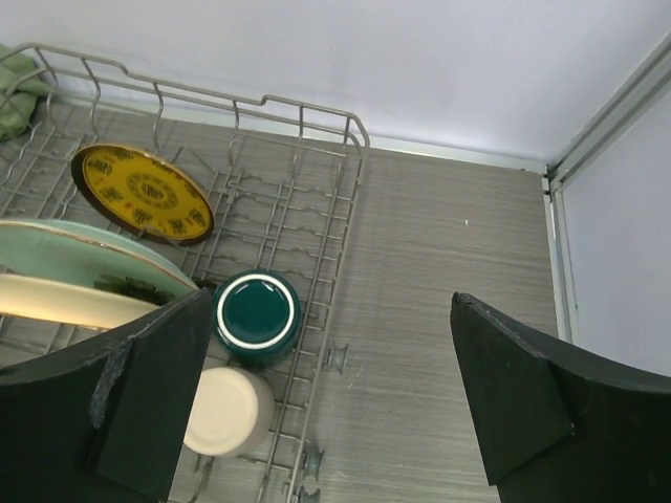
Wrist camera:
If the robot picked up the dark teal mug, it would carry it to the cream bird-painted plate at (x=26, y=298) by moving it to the left in the frame.
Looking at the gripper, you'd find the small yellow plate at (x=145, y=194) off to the left in this shot.
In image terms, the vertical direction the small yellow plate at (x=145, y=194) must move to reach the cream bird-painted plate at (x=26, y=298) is down.
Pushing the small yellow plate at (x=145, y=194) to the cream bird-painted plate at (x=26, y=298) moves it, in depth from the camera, closer
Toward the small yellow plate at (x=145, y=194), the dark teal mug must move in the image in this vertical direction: up.
